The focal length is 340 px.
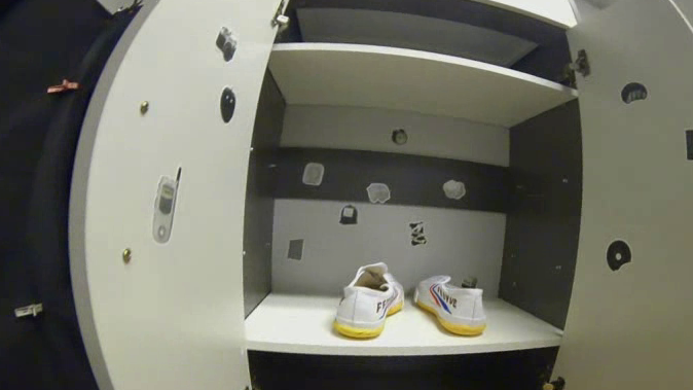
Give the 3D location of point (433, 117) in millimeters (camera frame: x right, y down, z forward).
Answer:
(177, -191, 665)

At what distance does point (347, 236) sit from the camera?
64.5 centimetres

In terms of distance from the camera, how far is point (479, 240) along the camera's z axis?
2.099ft

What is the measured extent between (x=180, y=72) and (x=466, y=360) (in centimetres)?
71.4

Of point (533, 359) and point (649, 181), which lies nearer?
point (649, 181)

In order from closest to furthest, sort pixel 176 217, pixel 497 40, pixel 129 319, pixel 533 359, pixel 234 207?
pixel 129 319 < pixel 176 217 < pixel 234 207 < pixel 533 359 < pixel 497 40

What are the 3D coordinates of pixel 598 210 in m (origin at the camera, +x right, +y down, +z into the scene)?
(0.335, 0.005, 0.347)

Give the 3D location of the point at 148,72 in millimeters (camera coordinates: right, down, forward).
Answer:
(-122, -92, 162)

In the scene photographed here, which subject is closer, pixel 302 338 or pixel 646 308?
pixel 646 308

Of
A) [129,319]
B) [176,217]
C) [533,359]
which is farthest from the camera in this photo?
[533,359]

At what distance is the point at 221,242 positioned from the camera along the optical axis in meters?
0.318

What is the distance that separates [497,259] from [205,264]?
583 mm

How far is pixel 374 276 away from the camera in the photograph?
497 mm

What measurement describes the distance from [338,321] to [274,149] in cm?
37.8

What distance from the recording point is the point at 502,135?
66.1cm

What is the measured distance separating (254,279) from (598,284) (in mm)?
510

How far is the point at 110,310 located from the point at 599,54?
2.065ft

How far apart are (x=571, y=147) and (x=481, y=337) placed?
0.366 meters

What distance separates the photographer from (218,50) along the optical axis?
25.5 cm

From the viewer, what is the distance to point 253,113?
0.389 metres

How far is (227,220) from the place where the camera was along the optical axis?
0.335 meters

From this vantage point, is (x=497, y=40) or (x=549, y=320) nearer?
(x=549, y=320)

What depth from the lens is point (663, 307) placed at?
199mm
